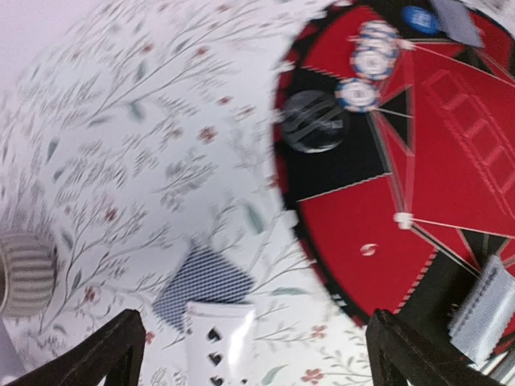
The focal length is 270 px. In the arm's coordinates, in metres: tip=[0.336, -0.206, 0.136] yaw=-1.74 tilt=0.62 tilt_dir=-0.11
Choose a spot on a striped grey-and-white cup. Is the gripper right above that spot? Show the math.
Striped grey-and-white cup: pixel (27, 259)
Spot straight below the gripper: (263, 276)
Error right in the picture ~ -0.234 m
Error up in the picture ~ 0.003 m
Picture right, in the arm's axes = (cos(yaw), sin(yaw)) = (cos(-1.74), sin(-1.74)) = (-0.168, -0.986)
Picture up, in the arm's axes = (-sin(yaw), cos(yaw)) = (0.986, -0.168)
Move = error right * picture right + error up * picture up = -0.234 * (-0.168, -0.986) + 0.003 * (0.986, -0.168) = (0.042, 0.230) m
Goal = tip + move = (0.336, -0.206) + (0.042, 0.230) = (0.378, 0.024) m
Length of the move = sqrt(0.042**2 + 0.230**2) = 0.234 m
Lined up (within 0.02 m)? 0.234 >= 0.02, so no
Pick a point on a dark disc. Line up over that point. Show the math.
Dark disc: pixel (315, 122)
Spot straight below the gripper: (263, 276)
Error right in the picture ~ 0.049 m
Error up in the picture ~ 0.135 m
Picture right, in the arm's axes = (cos(yaw), sin(yaw)) = (cos(-1.74), sin(-1.74)) = (-0.168, -0.986)
Picture up, in the arm's axes = (-sin(yaw), cos(yaw)) = (0.986, -0.168)
Move = error right * picture right + error up * picture up = 0.049 * (-0.168, -0.986) + 0.135 * (0.986, -0.168) = (0.125, -0.071) m
Goal = tip + move = (0.336, -0.206) + (0.125, -0.071) = (0.461, -0.277) m
Length of the move = sqrt(0.125**2 + (-0.071)**2) = 0.144 m
Lined up before the move (within 0.02 m)? 0.144 >= 0.02, so no
